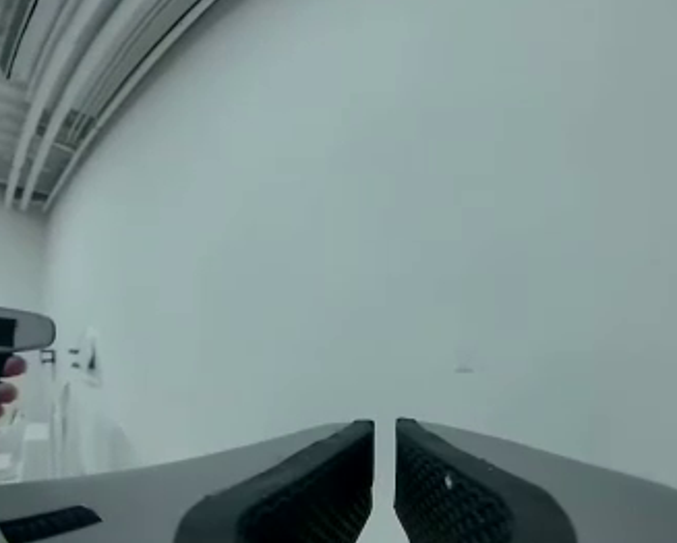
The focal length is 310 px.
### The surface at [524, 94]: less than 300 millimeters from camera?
No.

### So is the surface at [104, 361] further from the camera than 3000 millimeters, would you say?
No.

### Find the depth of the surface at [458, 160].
~487 millimeters.

